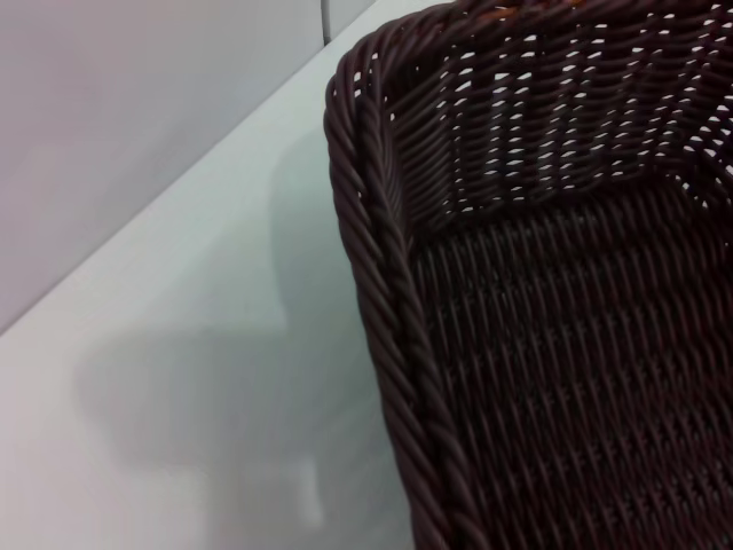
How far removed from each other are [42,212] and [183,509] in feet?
0.407

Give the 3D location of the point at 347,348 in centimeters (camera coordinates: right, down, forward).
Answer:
(-0.5, 3.0, 29.6)

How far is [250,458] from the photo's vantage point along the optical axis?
276 millimetres

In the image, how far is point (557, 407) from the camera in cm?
28.7

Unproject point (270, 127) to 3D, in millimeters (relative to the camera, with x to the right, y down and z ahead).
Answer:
(-42, -72, 334)

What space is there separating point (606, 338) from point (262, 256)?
0.153 meters

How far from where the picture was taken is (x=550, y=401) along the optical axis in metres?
0.288

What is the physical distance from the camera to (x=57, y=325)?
0.977ft

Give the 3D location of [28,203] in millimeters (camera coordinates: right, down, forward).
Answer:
(-119, -27, 254)

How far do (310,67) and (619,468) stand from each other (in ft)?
0.750

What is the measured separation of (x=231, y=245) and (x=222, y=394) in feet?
0.222

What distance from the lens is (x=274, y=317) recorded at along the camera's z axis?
0.985 feet

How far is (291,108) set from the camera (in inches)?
13.30

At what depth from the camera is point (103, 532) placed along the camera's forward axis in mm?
264

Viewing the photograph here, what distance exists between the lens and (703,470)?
0.912 ft

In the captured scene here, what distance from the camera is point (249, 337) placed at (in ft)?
0.973

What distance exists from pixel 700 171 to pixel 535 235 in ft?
0.277

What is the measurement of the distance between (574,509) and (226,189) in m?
0.201
